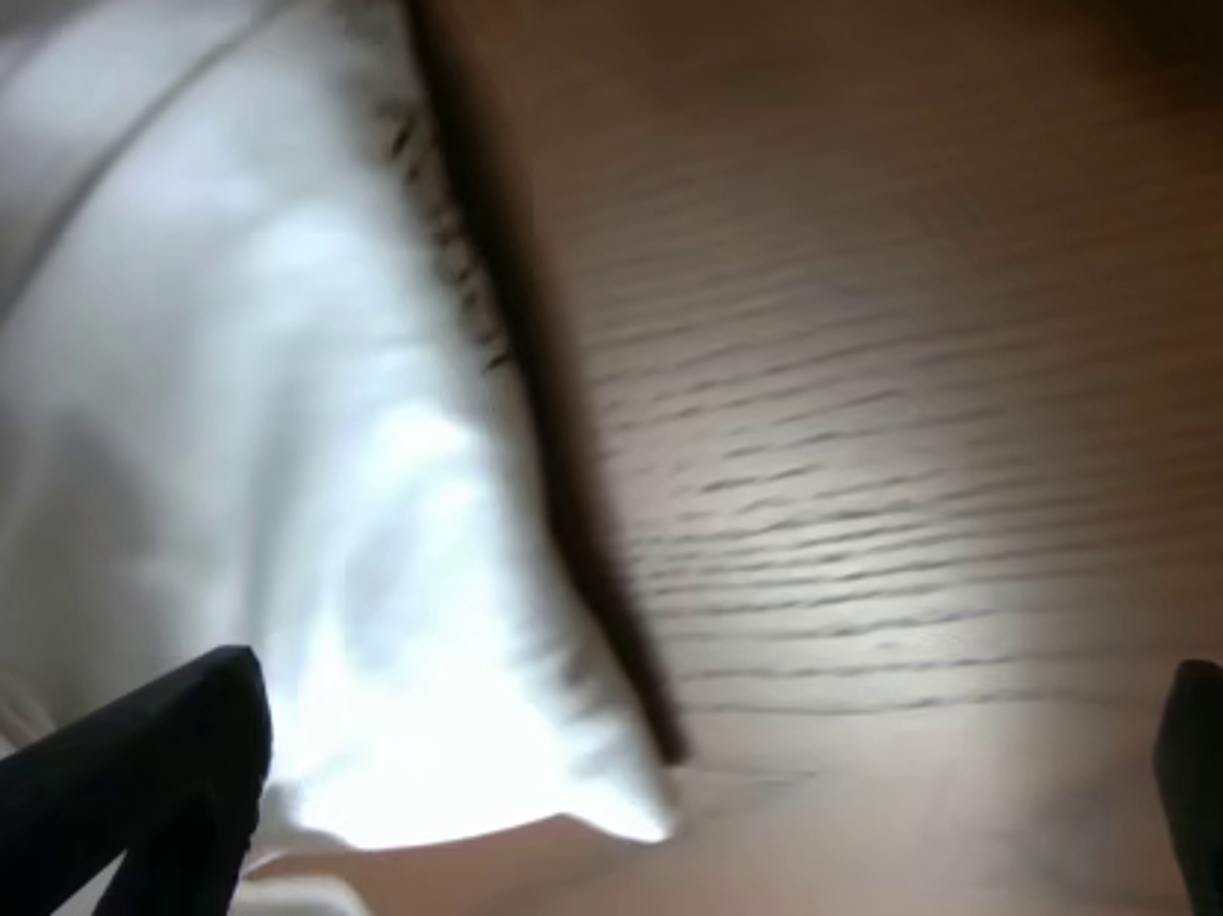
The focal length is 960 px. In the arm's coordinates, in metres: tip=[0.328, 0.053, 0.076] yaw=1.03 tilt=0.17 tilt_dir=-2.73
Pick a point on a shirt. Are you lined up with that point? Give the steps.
Shirt: pixel (134, 357)
Going straight down, the gripper lands at: (782, 414)
Offset right in the picture ≈ -0.121 m
Offset up in the picture ≈ 0.010 m
Picture right, in the arm's axes = (cos(yaw), sin(yaw)) = (cos(1.03), sin(1.03)) = (0.515, 0.857)
Picture up, in the arm's axes = (-sin(yaw), cos(yaw)) = (-0.857, 0.515)
Move = offset right × picture right + offset up × picture up = -0.121 × (0.515, 0.857) + 0.010 × (-0.857, 0.515) = (-0.071, -0.099) m
Target = tip + move = (0.328, 0.053) + (-0.071, -0.099) = (0.257, -0.046) m
Distance to move = √((-0.071)² + (-0.099)²) = 0.122 m
Lined up (within 0.02 m)? 0.122 ≥ 0.02, so no
